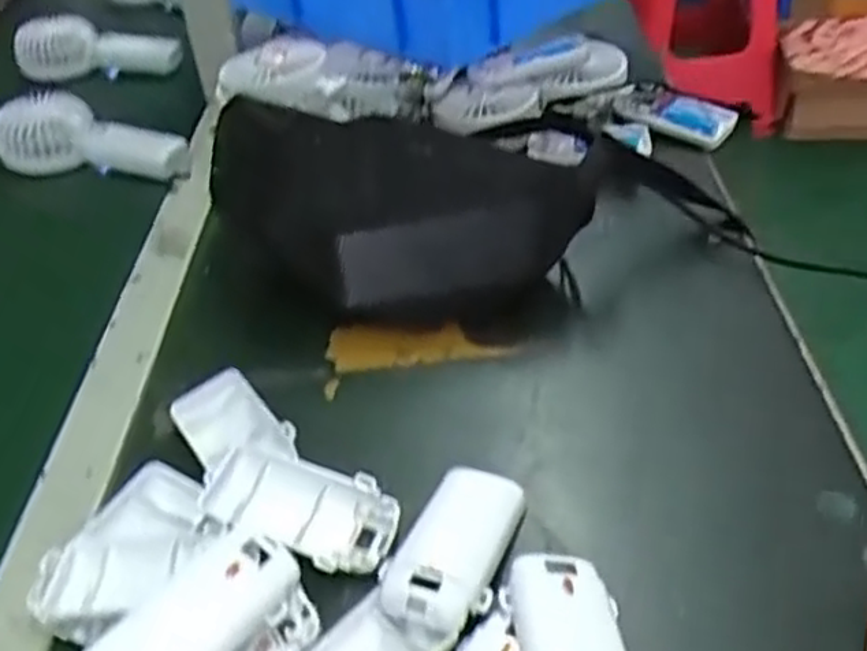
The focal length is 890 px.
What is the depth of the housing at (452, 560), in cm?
41.4
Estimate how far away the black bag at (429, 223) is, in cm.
58.4
